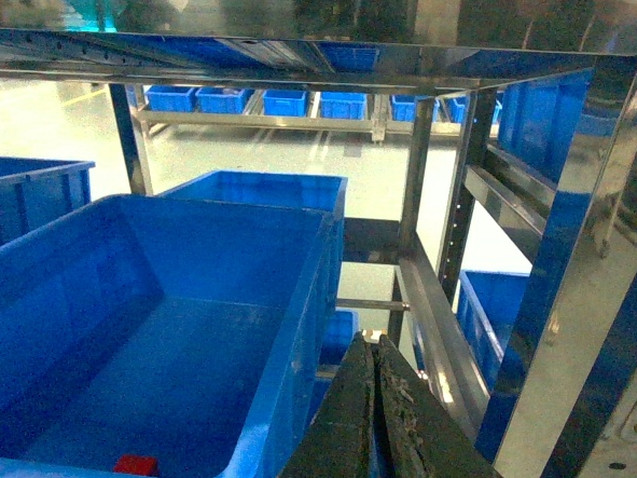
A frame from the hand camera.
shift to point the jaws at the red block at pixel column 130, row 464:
Left 0.175 metres, down 0.264 metres.
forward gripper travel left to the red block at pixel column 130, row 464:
0.141 metres.
